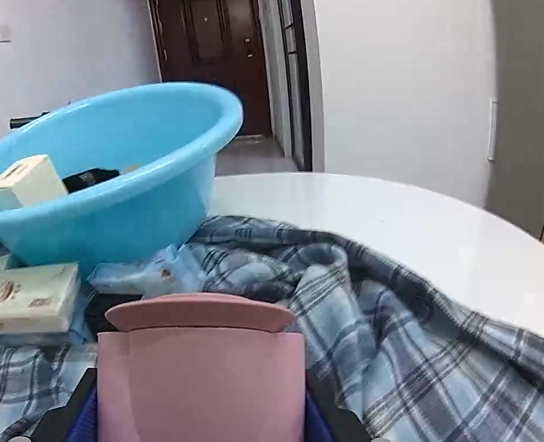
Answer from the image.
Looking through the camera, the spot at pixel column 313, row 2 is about 1.352 m away.
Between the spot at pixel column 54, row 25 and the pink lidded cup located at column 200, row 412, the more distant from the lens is the spot at pixel column 54, row 25.
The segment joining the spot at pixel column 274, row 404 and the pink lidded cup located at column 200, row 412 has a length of 0.020 m.
